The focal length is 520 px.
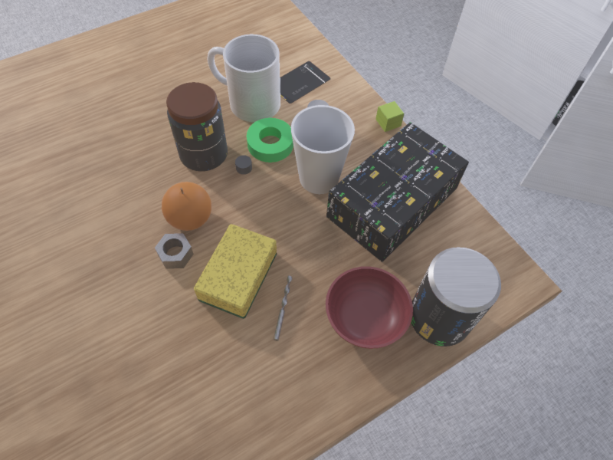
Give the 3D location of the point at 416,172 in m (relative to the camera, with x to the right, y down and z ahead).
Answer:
(0.139, -0.073, 0.659)

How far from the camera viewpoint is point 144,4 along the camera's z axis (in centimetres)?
209.0

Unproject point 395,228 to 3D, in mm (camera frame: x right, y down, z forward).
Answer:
(105, -2, 615)

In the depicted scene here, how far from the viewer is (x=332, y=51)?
2.822ft

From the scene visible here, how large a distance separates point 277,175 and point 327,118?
0.362ft

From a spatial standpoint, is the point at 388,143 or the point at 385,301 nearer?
the point at 385,301

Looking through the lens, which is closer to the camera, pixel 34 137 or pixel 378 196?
pixel 378 196

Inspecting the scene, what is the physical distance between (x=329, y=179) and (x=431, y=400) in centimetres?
85.6

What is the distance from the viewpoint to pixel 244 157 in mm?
723

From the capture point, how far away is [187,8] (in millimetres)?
909

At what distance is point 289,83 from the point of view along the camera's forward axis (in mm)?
818

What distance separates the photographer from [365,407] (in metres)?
0.57

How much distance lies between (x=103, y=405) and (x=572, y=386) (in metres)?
1.21

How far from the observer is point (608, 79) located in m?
1.27

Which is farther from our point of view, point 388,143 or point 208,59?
point 208,59

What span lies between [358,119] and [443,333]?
14.19 inches

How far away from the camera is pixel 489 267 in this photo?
1.757 feet
